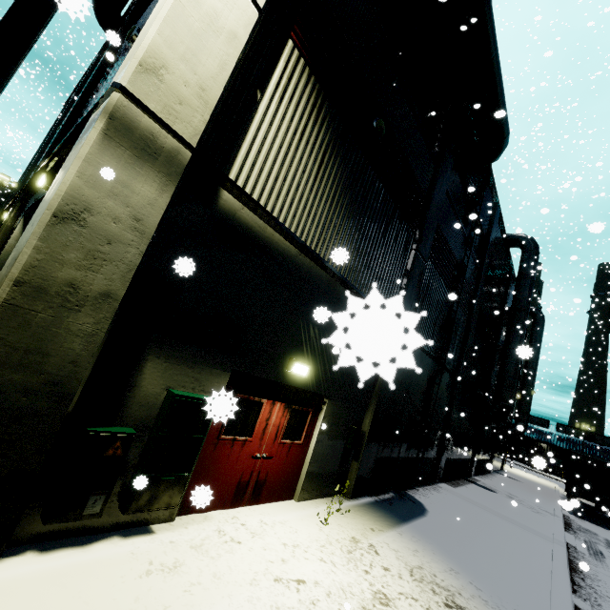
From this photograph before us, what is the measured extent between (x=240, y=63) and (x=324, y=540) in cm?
804

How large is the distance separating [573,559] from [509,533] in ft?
8.05

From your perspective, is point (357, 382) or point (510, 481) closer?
point (357, 382)

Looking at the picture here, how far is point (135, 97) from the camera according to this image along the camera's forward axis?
3.37 m

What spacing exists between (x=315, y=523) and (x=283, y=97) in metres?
7.96

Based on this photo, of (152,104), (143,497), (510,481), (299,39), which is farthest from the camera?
(510,481)

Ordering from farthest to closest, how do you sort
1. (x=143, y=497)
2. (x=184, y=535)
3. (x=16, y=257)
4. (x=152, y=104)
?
(x=184, y=535), (x=143, y=497), (x=152, y=104), (x=16, y=257)

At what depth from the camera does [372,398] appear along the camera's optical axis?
8641 mm

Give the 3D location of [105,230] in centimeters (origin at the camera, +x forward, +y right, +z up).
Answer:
(333, -218, 82)

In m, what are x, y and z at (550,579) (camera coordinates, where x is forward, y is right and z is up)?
(7.37, 5.93, -6.62)

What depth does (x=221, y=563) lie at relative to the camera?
4023 mm

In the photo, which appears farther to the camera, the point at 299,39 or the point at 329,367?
the point at 329,367

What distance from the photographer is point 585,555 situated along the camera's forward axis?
37.9 ft

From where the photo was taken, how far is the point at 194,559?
12.9ft

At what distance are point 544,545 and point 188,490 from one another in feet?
39.5

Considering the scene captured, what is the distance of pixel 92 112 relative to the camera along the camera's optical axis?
3.81m

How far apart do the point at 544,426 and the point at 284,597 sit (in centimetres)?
8855

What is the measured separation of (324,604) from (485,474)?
25.3 meters

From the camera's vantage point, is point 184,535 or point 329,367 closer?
point 184,535

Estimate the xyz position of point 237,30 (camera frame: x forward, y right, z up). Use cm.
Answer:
(424, -93, 382)

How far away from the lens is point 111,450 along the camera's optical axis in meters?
3.63

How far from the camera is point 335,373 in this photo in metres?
7.28

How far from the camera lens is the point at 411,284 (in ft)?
31.1
